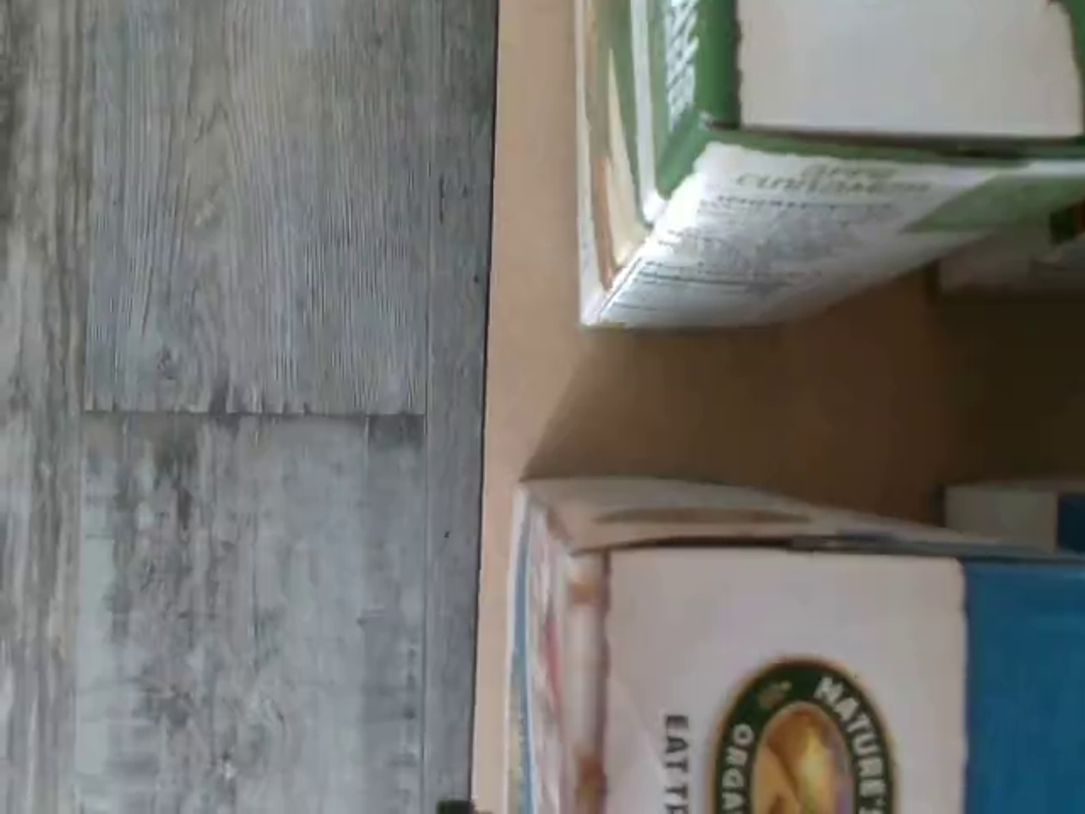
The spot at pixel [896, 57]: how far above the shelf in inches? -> 8 inches
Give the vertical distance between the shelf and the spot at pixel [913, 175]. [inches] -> 7 inches
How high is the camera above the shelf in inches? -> 13 inches
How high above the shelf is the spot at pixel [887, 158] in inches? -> 8 inches
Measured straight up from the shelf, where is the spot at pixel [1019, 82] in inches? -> 8 inches
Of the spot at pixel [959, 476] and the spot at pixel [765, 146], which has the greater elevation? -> The spot at pixel [765, 146]
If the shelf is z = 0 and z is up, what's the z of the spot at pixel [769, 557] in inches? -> 8 inches
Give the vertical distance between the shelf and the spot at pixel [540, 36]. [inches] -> 0 inches
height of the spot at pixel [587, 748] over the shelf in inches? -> 8 inches
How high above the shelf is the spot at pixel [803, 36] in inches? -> 8 inches
